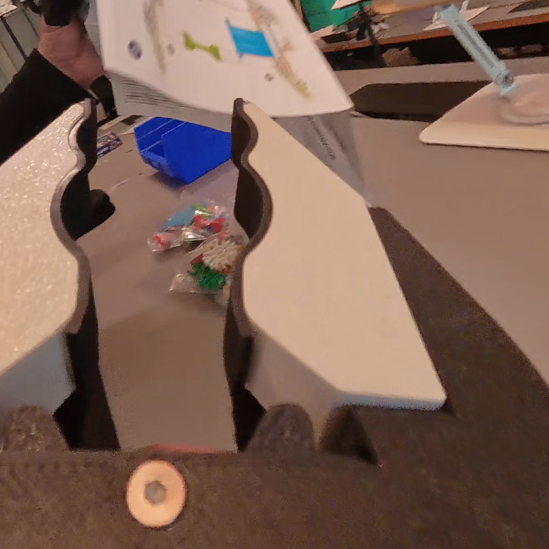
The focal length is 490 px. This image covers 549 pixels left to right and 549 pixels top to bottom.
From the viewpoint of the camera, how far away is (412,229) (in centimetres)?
50.0

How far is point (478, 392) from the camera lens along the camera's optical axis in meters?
0.08

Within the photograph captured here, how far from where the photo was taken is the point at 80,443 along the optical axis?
1.300 ft

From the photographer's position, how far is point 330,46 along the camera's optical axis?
9.450 feet

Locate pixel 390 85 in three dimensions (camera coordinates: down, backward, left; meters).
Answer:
(-0.325, -0.843, -0.191)

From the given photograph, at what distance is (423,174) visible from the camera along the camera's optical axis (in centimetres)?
57.2

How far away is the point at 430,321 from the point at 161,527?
4.7 centimetres

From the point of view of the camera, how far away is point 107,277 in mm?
670

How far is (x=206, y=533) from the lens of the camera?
5.4 centimetres

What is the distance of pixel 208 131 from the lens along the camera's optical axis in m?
0.82

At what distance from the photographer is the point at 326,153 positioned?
29.8 centimetres

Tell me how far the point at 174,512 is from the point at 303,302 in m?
0.03

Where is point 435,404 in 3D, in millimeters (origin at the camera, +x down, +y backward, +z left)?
(14, -74, -18)

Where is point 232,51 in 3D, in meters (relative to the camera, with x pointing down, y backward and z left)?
(-0.084, -0.174, 0.015)
